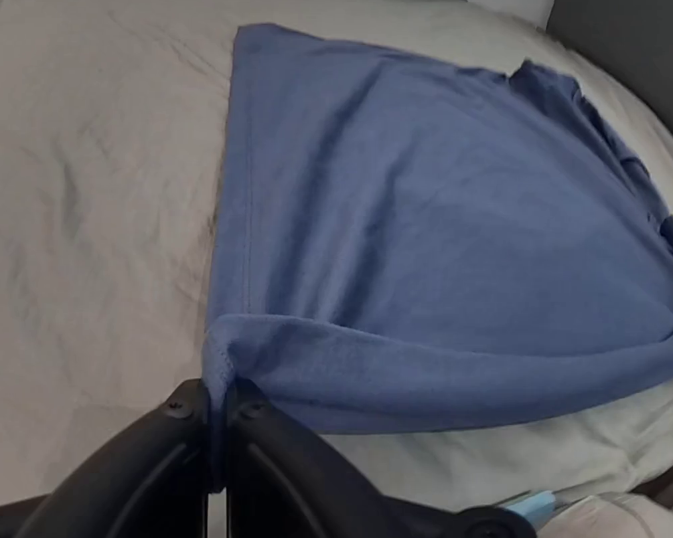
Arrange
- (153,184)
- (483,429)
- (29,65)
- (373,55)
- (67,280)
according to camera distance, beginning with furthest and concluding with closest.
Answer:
(373,55) → (29,65) → (153,184) → (483,429) → (67,280)

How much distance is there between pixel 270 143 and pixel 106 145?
0.125m

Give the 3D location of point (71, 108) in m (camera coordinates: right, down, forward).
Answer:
(-0.221, -0.138, 0.248)

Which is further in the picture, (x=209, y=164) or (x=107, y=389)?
(x=209, y=164)

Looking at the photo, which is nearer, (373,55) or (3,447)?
(3,447)

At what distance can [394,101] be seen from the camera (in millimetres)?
372

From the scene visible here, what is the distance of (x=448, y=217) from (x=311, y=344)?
0.172m

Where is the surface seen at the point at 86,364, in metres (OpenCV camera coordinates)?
(-0.112, 0.049, 0.148)

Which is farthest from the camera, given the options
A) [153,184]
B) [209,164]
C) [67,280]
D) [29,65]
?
[29,65]

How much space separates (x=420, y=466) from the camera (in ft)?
0.573

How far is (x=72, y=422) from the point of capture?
131 mm

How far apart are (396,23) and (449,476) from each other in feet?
2.308

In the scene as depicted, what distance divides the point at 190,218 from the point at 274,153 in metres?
0.086

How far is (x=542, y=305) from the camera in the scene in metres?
0.250

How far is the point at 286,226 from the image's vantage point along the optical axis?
0.733ft

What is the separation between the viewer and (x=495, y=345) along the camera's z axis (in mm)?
221

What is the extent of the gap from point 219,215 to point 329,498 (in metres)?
0.186

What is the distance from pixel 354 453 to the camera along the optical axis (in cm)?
16.6

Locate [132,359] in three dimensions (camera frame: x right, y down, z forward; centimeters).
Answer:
(-9.2, 4.6, 15.8)

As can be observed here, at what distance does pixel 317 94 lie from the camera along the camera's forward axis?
0.337m

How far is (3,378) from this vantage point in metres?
0.126

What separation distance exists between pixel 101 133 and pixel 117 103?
48 millimetres

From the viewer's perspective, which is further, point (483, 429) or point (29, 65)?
point (29, 65)
